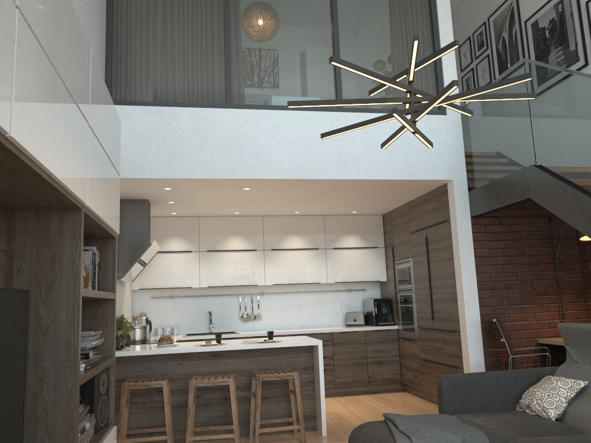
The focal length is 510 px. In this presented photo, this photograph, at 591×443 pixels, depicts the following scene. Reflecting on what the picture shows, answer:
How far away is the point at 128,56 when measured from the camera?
4.93 metres

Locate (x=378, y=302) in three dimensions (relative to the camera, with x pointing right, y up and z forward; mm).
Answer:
(1124, -1101, 6949)

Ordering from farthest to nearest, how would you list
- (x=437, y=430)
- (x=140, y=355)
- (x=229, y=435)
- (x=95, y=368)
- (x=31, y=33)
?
(x=140, y=355) → (x=229, y=435) → (x=437, y=430) → (x=95, y=368) → (x=31, y=33)

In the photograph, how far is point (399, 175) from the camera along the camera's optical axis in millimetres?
5202

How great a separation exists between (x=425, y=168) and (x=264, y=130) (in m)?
1.70

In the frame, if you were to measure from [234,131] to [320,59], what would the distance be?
122cm

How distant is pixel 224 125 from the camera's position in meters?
4.94

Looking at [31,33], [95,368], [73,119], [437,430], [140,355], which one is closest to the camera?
[31,33]

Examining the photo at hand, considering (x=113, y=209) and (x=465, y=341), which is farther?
(x=465, y=341)

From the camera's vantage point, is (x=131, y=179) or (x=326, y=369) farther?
(x=326, y=369)

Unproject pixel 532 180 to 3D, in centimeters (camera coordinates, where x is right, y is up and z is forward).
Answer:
(199, 35, 429)

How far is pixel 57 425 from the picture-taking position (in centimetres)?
219

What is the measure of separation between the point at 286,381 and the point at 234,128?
2480 mm

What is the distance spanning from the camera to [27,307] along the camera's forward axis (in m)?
2.13

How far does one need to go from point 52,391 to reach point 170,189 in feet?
10.5

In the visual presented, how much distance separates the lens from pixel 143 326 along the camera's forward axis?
5586 millimetres

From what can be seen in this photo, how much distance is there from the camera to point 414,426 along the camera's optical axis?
3.05 meters

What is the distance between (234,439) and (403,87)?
360 cm

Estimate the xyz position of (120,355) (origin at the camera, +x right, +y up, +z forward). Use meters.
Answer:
(-1.52, -1.16, 4.44)

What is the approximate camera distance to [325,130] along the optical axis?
5133mm

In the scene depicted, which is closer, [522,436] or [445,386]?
[522,436]

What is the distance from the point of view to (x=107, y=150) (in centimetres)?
291

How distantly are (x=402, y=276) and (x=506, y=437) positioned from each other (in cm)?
466
